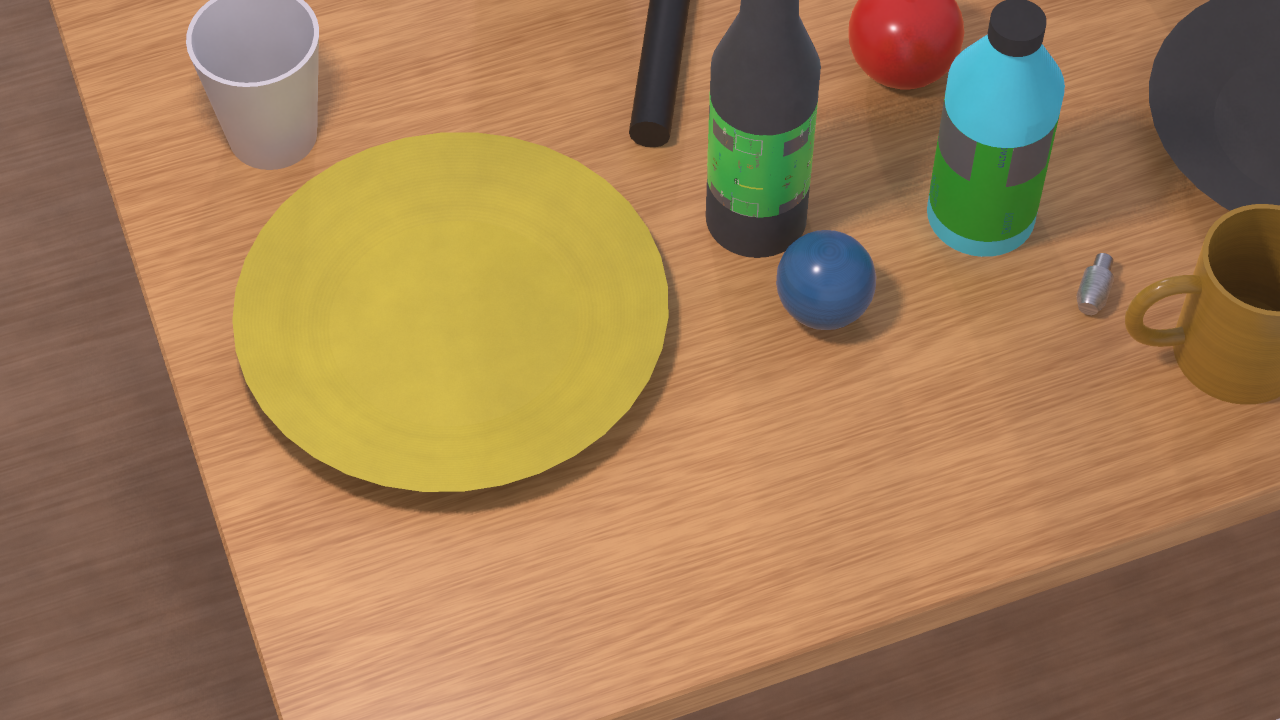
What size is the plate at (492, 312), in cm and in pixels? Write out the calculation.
Actual span ≈ 24.6 cm
Edge pixels: (233, 312), (667, 312)
Span in pixels = 667 - 233 = 434 px
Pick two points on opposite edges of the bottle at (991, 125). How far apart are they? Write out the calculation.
Actual span ≈ 6.3 cm
Edge pixels: (941, 117), (1054, 137)
Span in pixels = √((1054 - 941)² + (137 - 117)²) = 115 px
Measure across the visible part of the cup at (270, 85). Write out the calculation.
Actual span ≈ 6.6 cm
Edge pixels: (202, 85), (317, 85)
Span in pixels = 317 - 202 = 115 px
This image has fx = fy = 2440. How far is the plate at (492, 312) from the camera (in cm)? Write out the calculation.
Depth = focal length × actual span / span in pixels = 2440 × 24.6 / 434 = 138.3 cm
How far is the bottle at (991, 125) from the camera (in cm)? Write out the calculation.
Depth = focal length × actual span / span in pixels = 2440 × 6.3 / 115 = 133.7 cm
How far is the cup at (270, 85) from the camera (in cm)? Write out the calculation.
Depth = focal length × actual span / span in pixels = 2440 × 6.6 / 115 = 140.0 cm
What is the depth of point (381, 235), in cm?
143.4
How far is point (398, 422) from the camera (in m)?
1.364
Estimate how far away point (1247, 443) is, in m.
1.361
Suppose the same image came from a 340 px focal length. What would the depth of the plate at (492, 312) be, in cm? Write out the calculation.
Depth = focal length × actual span / span in pixels = 340 × 24.6 / 434 = 19.3 cm
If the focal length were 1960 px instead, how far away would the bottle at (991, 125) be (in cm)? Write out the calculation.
Depth = focal length × actual span / span in pixels = 1960 × 6.3 / 115 = 107.4 cm
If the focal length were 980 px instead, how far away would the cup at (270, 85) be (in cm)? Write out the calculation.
Depth = focal length × actual span / span in pixels = 980 × 6.6 / 115 = 56.2 cm
